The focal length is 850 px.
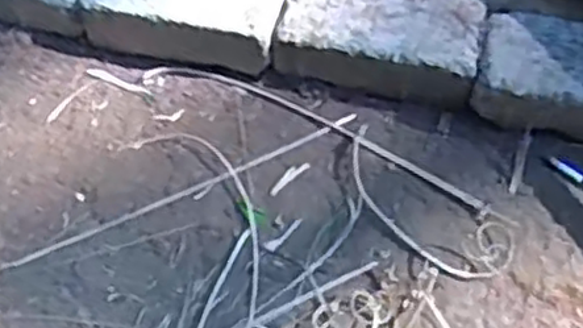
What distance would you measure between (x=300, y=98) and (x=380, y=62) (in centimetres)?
10.0

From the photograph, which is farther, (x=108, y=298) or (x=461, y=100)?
(x=461, y=100)

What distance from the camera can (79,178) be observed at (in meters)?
0.863

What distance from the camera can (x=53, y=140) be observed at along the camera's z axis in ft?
2.912

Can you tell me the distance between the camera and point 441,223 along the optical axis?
0.822 m

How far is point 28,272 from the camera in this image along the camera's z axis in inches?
31.25

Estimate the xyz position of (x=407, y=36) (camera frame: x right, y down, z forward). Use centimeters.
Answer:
(11.8, -13.0, 86.3)

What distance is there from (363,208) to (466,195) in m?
0.104

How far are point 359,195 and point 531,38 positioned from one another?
0.236m

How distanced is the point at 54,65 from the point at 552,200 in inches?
21.50

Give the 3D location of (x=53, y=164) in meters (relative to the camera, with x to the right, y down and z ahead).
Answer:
(-0.245, 0.000, 0.873)

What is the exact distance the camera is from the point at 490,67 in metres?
0.836

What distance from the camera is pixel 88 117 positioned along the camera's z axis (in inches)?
35.39

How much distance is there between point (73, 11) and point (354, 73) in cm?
30.9

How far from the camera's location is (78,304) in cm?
78.0

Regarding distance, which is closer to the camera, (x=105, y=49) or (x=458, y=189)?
(x=458, y=189)

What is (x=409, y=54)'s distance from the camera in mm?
852

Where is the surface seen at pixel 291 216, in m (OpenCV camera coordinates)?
(0.000, 0.051, 0.827)

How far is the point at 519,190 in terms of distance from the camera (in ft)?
2.781

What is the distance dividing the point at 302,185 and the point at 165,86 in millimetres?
195
